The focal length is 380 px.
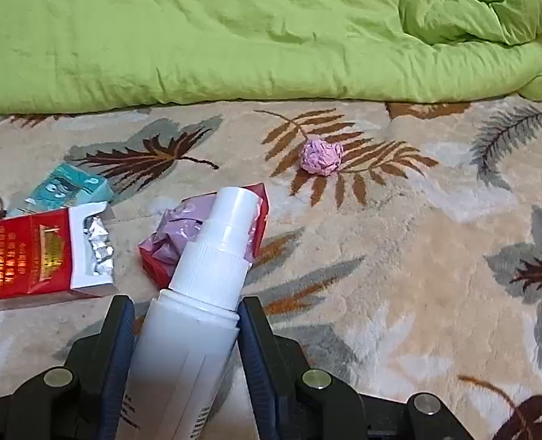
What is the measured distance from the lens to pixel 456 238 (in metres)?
0.23

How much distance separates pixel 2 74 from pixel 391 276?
18.12 inches

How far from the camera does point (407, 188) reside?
0.799ft

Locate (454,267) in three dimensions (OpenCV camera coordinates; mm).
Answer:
(116, 29, 214)

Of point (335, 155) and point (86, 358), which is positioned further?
point (335, 155)

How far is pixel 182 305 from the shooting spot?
0.10 m

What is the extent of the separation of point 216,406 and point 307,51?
1.159 ft

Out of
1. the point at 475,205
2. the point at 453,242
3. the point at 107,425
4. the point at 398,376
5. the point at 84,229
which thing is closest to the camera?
the point at 107,425

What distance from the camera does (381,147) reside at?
0.30 m

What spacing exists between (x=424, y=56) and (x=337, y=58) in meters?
0.11

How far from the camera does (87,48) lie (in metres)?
0.35

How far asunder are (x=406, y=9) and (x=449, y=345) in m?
0.45

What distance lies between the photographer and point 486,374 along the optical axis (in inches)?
6.31

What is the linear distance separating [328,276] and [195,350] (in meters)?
0.13

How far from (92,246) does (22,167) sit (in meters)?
0.17

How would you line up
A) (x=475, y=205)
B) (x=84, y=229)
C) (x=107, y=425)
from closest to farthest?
(x=107, y=425)
(x=84, y=229)
(x=475, y=205)

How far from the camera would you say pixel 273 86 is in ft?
1.20

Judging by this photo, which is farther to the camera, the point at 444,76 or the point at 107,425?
the point at 444,76

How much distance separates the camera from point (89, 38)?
35.4cm

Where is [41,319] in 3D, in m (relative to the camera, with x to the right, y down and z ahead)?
(-0.128, 0.059, 0.180)

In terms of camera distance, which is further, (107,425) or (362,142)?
(362,142)

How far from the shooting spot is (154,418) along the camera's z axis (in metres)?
0.09

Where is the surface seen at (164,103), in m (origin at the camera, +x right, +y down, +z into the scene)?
(-0.111, -0.125, 0.376)
